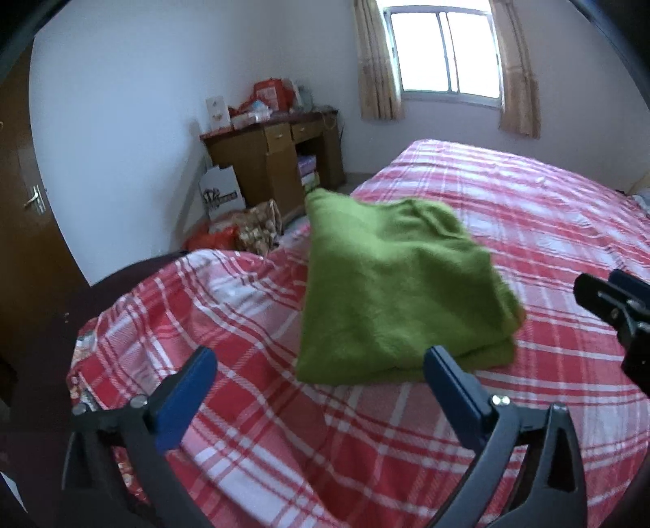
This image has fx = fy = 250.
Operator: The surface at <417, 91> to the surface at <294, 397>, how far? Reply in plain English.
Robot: That's roughly 228 cm.
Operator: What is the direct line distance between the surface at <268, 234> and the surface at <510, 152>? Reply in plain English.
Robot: It's about 204 cm.
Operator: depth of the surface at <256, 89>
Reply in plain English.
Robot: That's 161 cm.
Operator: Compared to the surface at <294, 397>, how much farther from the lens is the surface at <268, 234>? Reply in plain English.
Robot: By about 125 cm.
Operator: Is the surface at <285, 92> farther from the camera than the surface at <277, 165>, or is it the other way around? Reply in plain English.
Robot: The surface at <285, 92> is the farther one.
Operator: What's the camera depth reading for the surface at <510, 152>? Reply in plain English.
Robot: Close to 138 cm.
